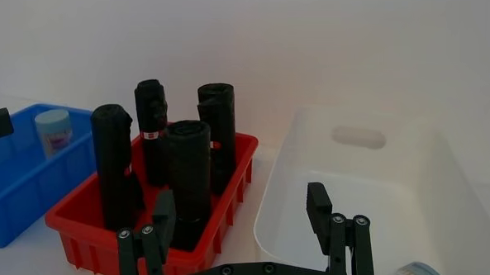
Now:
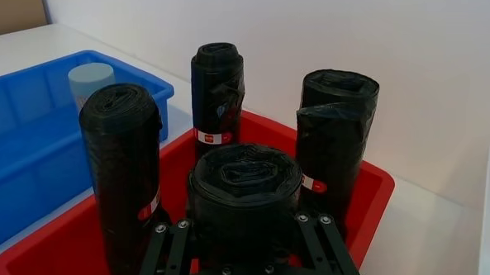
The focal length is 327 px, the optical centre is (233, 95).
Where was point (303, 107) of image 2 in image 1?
[200, 102]
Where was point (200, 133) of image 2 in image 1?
[145, 134]
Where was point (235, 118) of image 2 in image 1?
[164, 120]
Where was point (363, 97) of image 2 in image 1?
[226, 92]
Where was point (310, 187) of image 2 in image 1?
[212, 146]
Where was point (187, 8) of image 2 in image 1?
[110, 63]
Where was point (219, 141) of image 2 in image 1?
[157, 136]
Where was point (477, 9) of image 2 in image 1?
[280, 43]
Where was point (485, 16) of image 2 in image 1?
[284, 47]
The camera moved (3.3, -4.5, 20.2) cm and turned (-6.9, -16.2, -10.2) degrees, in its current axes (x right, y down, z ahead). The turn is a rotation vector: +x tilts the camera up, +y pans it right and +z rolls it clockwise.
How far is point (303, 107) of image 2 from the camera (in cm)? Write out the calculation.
Match in image 1: (200, 102)
Lens distortion: small
With the camera's turn undone = (200, 102) rotated by (6.9, 16.2, 10.2) degrees = (296, 65)
Parallax in y = 65 - 107 = -42 px
Pixels from centre = 65 - 95 = -30 px
Depth = (focal length · move down - pixels from centre · move ahead) / parallax = (327 · (-4.5) - (-30) · 20.2) / (-42) = (-1471.5 - (-606)) / (-42) = -865.5 / (-42) = 20.6 cm
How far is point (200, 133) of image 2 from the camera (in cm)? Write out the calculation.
Match in image 1: (145, 134)
Lens distortion: small
With the camera's turn undone = (145, 134) rotated by (6.9, 16.2, 10.2) degrees = (238, 86)
Parallax in y = 86 - 133 = -47 px
Pixels from centre = 86 - 95 = -9 px
Depth = (focal length · move down - pixels from centre · move ahead) / parallax = (327 · (-4.5) - (-9) · 20.2) / (-47) = (-1471.5 - (-181.8)) / (-47) = -1289.7 / (-47) = 27.4 cm
